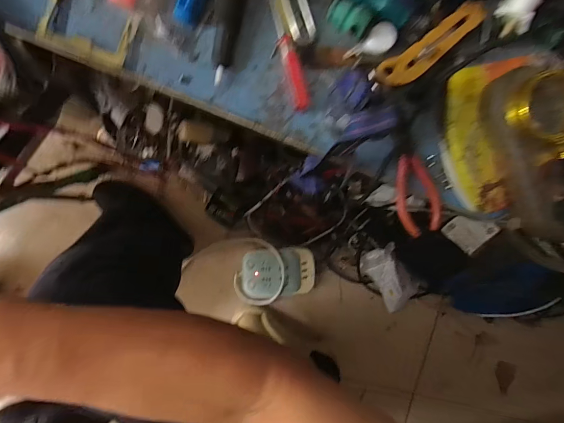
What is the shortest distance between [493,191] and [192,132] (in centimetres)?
50.1

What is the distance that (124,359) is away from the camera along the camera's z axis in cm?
26.3

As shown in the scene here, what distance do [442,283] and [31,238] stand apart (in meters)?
1.06

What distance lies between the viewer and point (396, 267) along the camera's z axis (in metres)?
0.82

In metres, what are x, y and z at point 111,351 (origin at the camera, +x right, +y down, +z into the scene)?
(-0.134, 0.110, 0.260)

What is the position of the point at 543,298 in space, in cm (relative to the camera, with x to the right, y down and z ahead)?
(65.1, 21.7, 79.0)

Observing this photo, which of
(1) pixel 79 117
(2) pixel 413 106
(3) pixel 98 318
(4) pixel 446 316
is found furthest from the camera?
(4) pixel 446 316

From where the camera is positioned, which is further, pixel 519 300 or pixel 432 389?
pixel 432 389

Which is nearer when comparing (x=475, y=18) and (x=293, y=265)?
(x=475, y=18)

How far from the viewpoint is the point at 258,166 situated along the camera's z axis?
2.474ft

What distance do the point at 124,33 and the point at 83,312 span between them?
266 mm

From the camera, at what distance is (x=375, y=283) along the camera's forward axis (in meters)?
0.85

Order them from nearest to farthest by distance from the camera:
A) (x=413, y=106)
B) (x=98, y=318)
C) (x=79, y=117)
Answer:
(x=98, y=318), (x=413, y=106), (x=79, y=117)

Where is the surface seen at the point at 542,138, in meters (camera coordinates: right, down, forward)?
(0.257, -0.073, 0.312)

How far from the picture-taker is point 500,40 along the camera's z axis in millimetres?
361

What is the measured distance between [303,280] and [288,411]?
568 mm

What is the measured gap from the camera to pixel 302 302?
2.805 ft

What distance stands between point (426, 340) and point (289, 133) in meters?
0.79

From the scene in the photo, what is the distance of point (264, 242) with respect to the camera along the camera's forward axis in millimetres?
798

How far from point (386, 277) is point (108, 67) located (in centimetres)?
72.9

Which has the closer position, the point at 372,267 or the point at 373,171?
the point at 373,171

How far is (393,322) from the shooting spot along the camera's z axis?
903mm

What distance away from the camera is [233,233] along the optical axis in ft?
2.67
